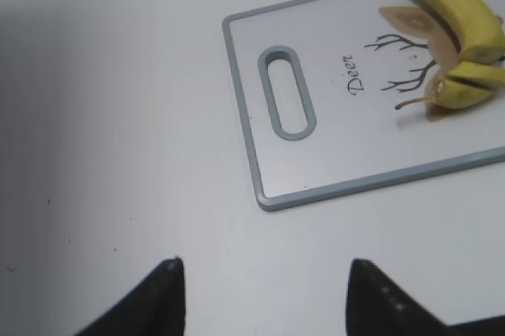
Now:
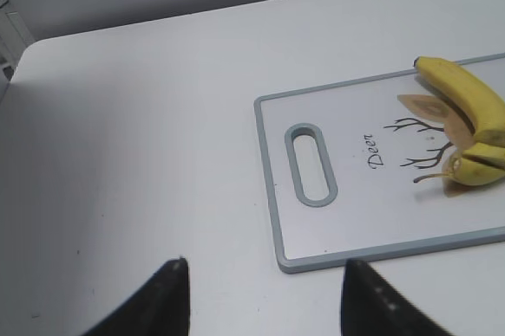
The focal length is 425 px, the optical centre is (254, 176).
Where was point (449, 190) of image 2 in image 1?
[432, 114]
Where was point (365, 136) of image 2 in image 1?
[344, 58]
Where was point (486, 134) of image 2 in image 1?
[472, 51]
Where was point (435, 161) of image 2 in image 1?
[417, 83]
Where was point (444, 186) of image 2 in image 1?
[426, 110]
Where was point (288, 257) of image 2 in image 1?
[267, 195]
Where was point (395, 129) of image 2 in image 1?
[376, 48]
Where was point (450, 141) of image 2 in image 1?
[434, 59]
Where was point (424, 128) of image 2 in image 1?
[407, 45]
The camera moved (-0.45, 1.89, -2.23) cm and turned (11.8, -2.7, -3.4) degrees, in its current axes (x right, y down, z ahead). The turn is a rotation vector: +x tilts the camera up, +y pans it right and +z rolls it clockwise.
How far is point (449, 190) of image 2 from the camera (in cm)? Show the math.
In image 1: (432, 114)
Lens distortion: small
With the camera's turn undone = (432, 114) rotated by (-11.8, 2.7, 3.4) degrees = (456, 213)
Parallax in y = 213 - 190 = 23 px
Pixels from centre = 213 - 176 = 37 px
Depth = (focal length · move down - pixels from centre · move ahead) / parallax = (425 · 1.89 - 37 · (-2.23)) / 23 = (803.25 - (-82.51)) / 23 = 885.76 / 23 = 38.5 cm
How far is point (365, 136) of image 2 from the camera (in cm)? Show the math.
In image 1: (344, 58)
Lens distortion: small
With the camera's turn undone = (344, 58) rotated by (-11.8, 2.7, 3.4) degrees = (366, 153)
Parallax in y = 153 - 136 = 17 px
Pixels from centre = 153 - 176 = -23 px
Depth = (focal length · move down - pixels from centre · move ahead) / parallax = (425 · 1.89 - (-23) · (-2.23)) / 17 = (803.25 - 51.29) / 17 = 751.96 / 17 = 44.2 cm
